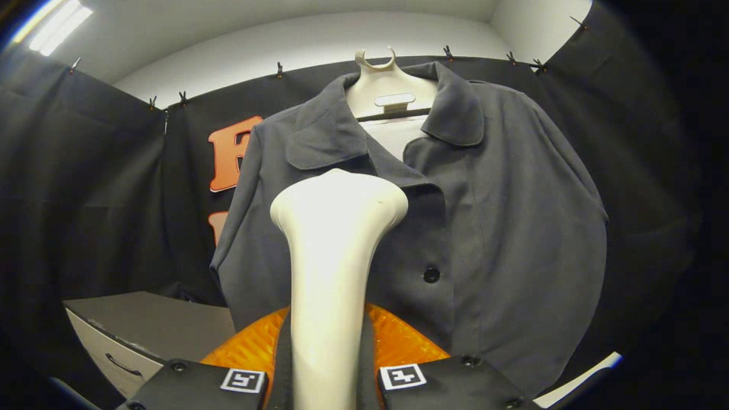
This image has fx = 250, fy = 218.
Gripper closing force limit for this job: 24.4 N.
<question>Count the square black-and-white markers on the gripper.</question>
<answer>There are two markers.</answer>
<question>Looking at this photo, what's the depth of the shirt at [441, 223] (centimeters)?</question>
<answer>23.7</answer>
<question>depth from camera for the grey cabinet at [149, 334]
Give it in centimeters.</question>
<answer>28.6</answer>
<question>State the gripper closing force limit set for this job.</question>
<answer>24.4 N</answer>
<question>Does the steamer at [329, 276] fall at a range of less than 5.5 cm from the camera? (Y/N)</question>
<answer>N</answer>
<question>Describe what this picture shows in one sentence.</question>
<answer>A gripper with orange pads holds a white handheld tool, likely a garment steamer, in front of a dark grey collared garment on a white hanger, with black curtains behind.</answer>
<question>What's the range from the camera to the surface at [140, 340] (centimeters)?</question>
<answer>24.8</answer>
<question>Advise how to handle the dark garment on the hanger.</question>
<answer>Gently, without pulling it off its hanger.</answer>
